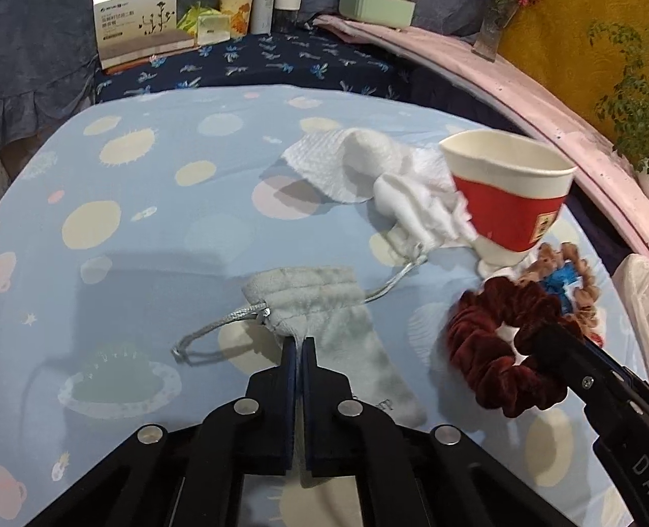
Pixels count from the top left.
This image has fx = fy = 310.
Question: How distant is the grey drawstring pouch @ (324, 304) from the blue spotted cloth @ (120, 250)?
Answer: Roughly 139 mm in a straight line.

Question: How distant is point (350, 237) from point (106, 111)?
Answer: Roughly 360 mm in a straight line.

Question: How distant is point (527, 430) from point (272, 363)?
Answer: Roughly 161 mm in a straight line.

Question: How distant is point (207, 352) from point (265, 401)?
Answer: Roughly 77 mm in a straight line.

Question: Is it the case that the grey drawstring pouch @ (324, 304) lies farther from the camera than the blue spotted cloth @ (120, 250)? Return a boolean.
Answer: False

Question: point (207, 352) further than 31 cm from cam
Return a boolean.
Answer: False

